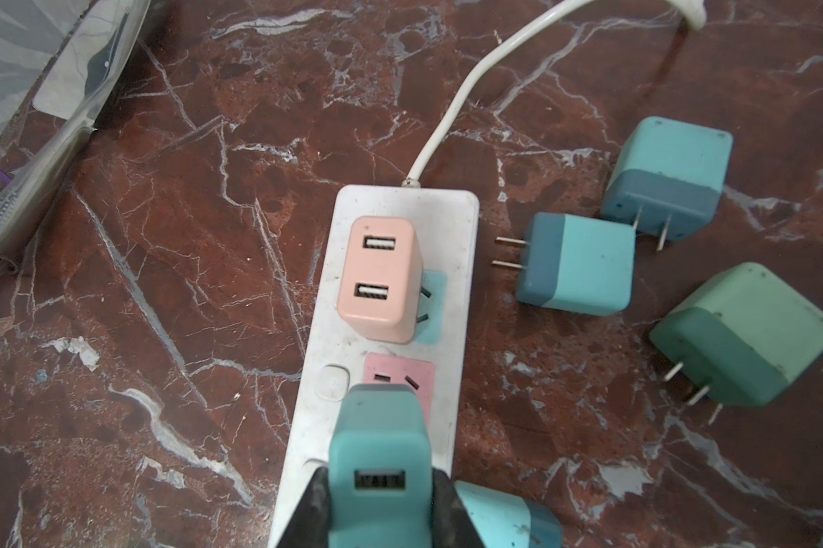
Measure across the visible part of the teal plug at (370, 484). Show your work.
Real size ≈ 2.5 cm
Opposite edges: (329, 484), (432, 484)
Size in pixels = 432 - 329 = 103 px
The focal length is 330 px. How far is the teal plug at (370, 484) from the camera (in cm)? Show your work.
Distance = focal length · real size / size in pixels = 330 · 2.5 / 103 = 8.0 cm
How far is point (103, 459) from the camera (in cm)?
21.3
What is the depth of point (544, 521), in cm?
13.8
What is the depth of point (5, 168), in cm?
29.8
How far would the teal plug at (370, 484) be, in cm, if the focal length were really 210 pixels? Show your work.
Distance = focal length · real size / size in pixels = 210 · 2.5 / 103 = 5.1 cm
